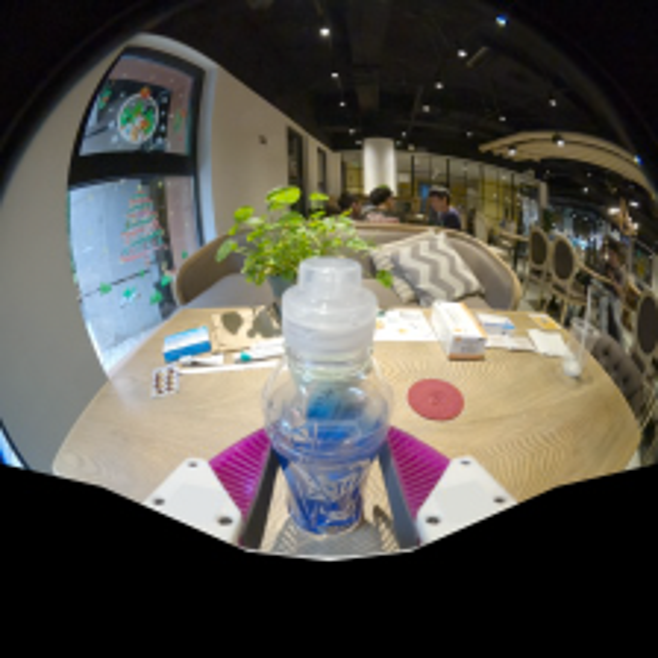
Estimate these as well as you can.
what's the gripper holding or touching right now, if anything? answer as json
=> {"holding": "clear plastic bottle with blue markings"}
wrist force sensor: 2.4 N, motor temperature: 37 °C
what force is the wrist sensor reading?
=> it's reading 2.4 N
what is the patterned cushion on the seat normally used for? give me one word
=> comfort
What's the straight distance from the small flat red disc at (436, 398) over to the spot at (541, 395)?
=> 21.9 centimeters
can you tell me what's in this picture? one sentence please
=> a gripper holds a clear bottle with blue on it over a light wooden table with boxes, papers, a red disc and a leafy plant, in what looks like a cafe with people in the background.
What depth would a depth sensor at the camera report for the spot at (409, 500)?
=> 7.4 centimeters
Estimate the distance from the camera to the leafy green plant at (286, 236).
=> 49.0 centimeters
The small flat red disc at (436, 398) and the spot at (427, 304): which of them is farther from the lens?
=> the spot at (427, 304)
